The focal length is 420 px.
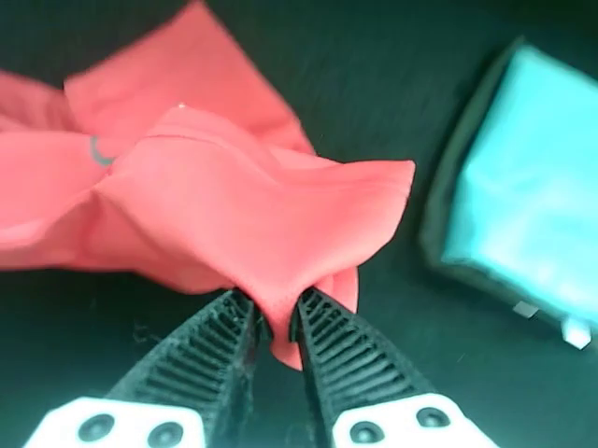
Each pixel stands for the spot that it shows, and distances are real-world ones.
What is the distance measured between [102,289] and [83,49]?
16.2 centimetres

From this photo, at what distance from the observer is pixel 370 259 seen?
296 mm

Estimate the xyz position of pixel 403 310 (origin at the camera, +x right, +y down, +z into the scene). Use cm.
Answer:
(7.6, 6.5, 29.8)

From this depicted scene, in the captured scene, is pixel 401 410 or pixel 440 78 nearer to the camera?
pixel 401 410

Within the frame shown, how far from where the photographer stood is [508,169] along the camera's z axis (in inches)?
10.36

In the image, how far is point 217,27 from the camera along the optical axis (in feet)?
0.947

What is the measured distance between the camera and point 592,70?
0.990ft

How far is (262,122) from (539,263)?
188mm

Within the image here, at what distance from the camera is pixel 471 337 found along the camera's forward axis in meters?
0.301

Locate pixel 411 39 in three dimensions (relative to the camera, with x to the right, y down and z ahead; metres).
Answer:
(0.081, -0.124, 0.295)

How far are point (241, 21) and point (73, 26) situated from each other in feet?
0.369

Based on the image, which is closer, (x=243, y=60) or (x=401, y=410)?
(x=401, y=410)

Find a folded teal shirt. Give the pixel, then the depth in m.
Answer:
(523, 176), 0.264 m

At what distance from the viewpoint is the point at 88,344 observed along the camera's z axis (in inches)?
11.30

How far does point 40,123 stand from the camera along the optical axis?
25.9 cm

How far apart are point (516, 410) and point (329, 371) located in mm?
278

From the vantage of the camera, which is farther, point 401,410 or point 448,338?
point 448,338

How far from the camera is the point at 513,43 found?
11.75 inches
